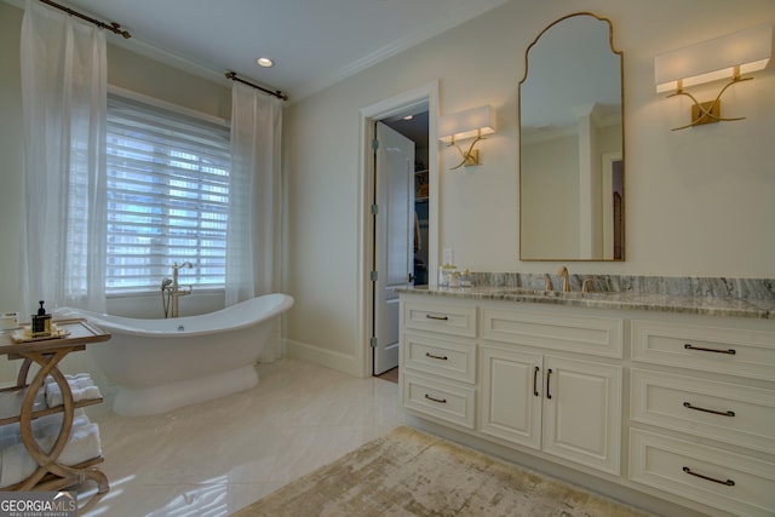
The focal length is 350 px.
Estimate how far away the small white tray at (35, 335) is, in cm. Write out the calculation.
Edges: (10, 336), (68, 329)
Physical size ≈ 25.0 cm
Apparent size = √((68 - 10)² + (336 - 329)²) = 58 px
Depth = focal length · physical size / apparent size = 350 · 25.0 / 58 = 150.9 cm
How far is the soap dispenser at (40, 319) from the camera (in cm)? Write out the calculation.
Edges: (41, 300), (39, 335)
Physical size ≈ 15.3 cm
Apparent size = √((41 - 39)² + (335 - 300)²) = 35 px
Depth = focal length · physical size / apparent size = 350 · 15.3 / 35 = 153.0 cm
